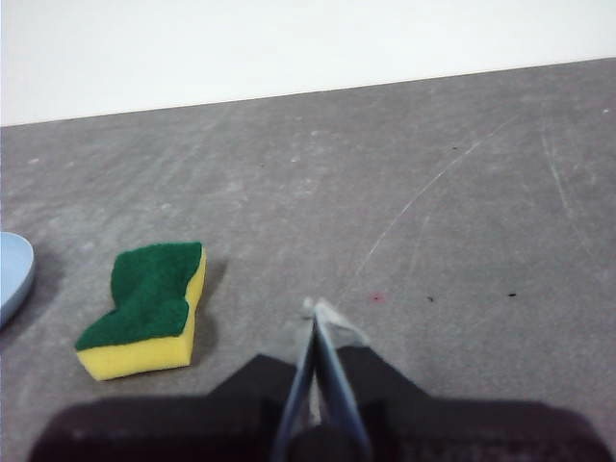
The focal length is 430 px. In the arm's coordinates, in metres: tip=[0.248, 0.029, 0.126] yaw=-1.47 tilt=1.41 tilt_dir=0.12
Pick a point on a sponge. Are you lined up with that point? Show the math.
Sponge: pixel (146, 309)
Where the gripper would land if lowered straight down: below the picture
Gap right in the picture: about -0.117 m
Gap up in the picture: about 0.112 m
Picture right, in the arm's axes = (cos(yaw), sin(yaw)) = (cos(-1.47), sin(-1.47)) = (0.101, -0.995)
Picture up, in the arm's axes = (-sin(yaw), cos(yaw)) = (0.995, 0.101)
Move = gap right * picture right + gap up * picture up = -0.117 * (0.101, -0.995) + 0.112 * (0.995, 0.101) = (0.100, 0.128) m
New position = tip + move = (0.248, 0.029) + (0.100, 0.128) = (0.348, 0.157) m
Distance to move = sqrt(0.100^2 + 0.128^2) = 0.162 m
Lined up (within 0.02 m)? 0.162 >= 0.02, so no
